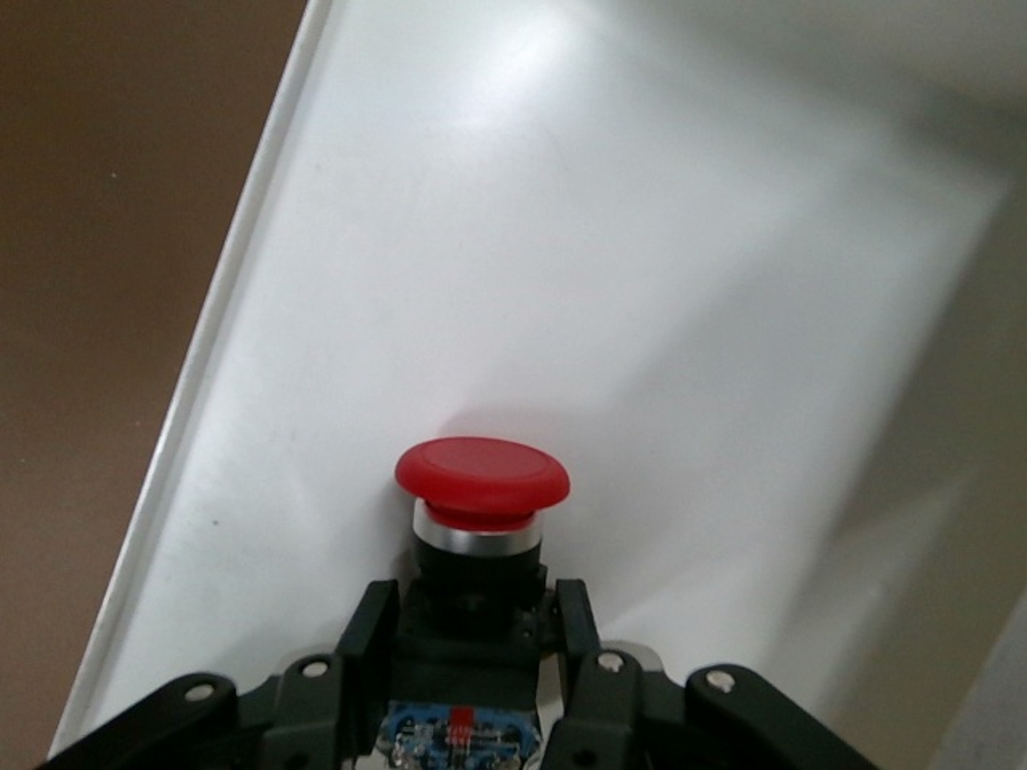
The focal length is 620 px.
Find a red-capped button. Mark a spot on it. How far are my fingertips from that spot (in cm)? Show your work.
Where the fingertips would meet: pixel (476, 613), depth ≈ 16.4 cm
Red-capped button: pixel (478, 482), depth ≈ 13.3 cm
Forward = object depth − fingertip depth = 13.3 − 16.4 = -3.1 cm
Right of the fingertips ≈ 0.3 cm
Down from the fingertips ≈ -4.0 cm
Straight-line distance = √(forward² + right² + down²) = √((-3.1)² + 0.3² + (-4.0)²) = 5.1 cm
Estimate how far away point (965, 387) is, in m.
0.160
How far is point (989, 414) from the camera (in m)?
0.161
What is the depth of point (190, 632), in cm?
16.4
